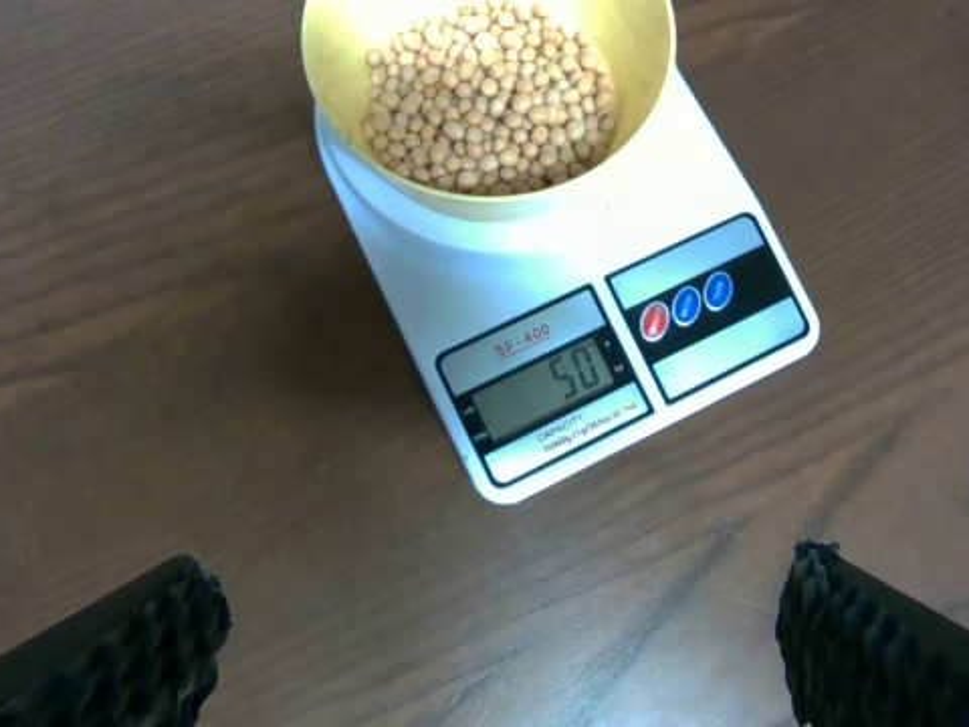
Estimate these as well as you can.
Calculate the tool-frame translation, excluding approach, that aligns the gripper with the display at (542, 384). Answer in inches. To line the gripper up with the display at (542, 384) in its own frame, it should move 0.5in to the right and 1.7in down.
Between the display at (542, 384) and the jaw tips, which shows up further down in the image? The jaw tips are further down in the image.
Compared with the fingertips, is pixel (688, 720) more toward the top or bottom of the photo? Pixel (688, 720) is closer to the bottom edge than the fingertips.
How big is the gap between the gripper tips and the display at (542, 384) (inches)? The display at (542, 384) is located 6.1in from the end effector's fingertips.
